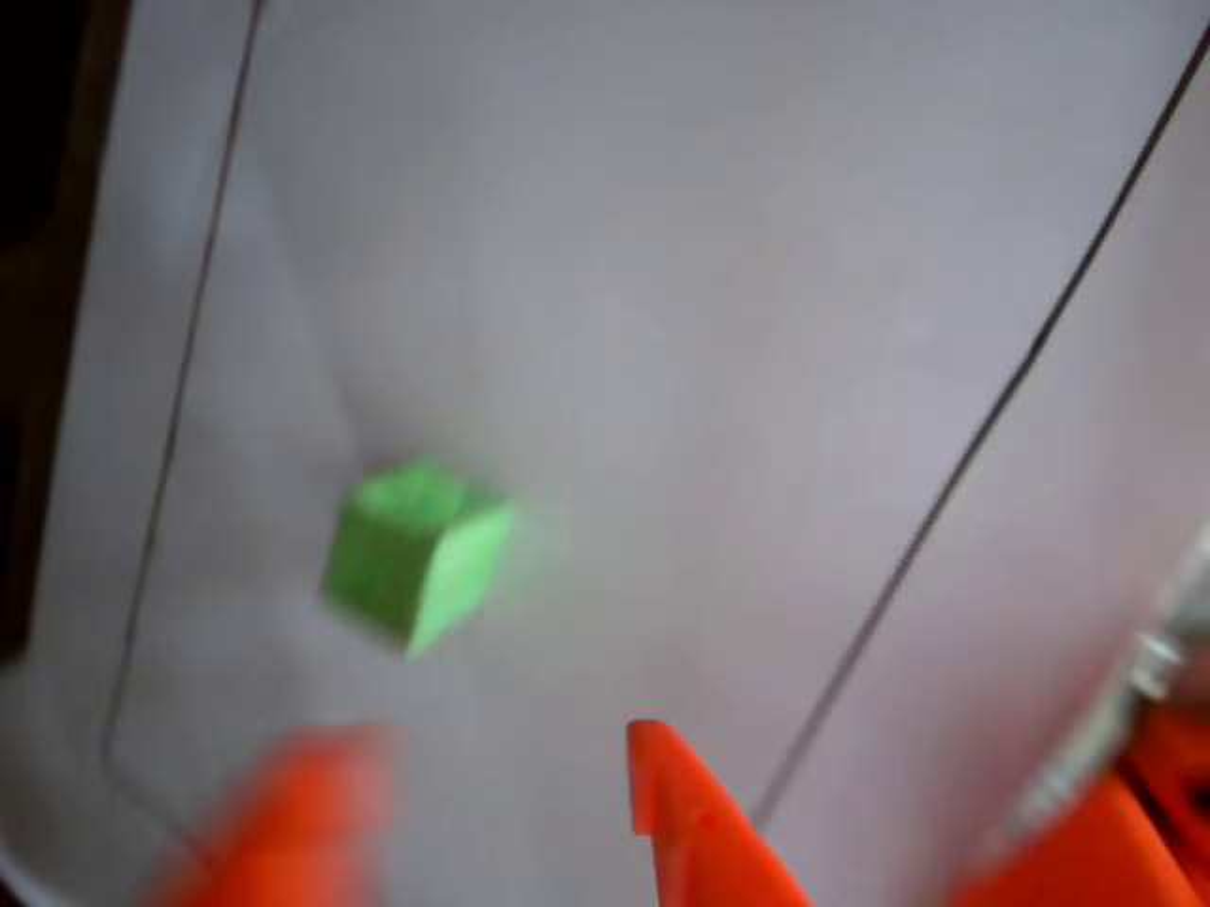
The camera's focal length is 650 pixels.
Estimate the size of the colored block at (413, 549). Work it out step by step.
True size ~ 5.2 cm
Edges: (374, 628), (452, 471)
Size in pixels = sqrt((452 - 374)**2 + (628 - 471)**2) = 175 px
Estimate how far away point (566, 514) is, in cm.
19.8
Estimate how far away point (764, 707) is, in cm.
19.7
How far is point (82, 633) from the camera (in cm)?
25.2
